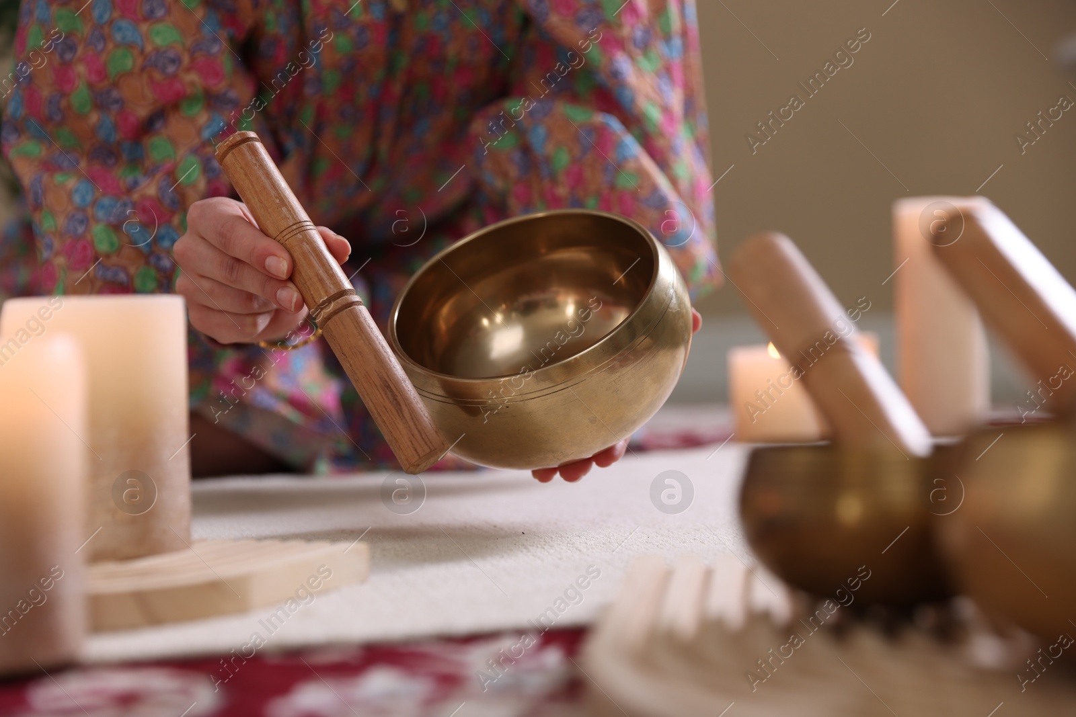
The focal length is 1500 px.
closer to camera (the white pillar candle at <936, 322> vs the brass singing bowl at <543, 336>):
The brass singing bowl
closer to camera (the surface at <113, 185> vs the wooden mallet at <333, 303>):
The wooden mallet at <333, 303>
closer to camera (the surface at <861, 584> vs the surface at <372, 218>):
The surface at <861, 584>
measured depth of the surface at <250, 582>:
58.5 cm
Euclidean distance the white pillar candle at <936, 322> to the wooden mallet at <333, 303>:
57.9 cm
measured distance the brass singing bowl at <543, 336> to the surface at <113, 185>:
32.8 cm
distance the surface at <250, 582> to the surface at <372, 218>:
56.1 cm
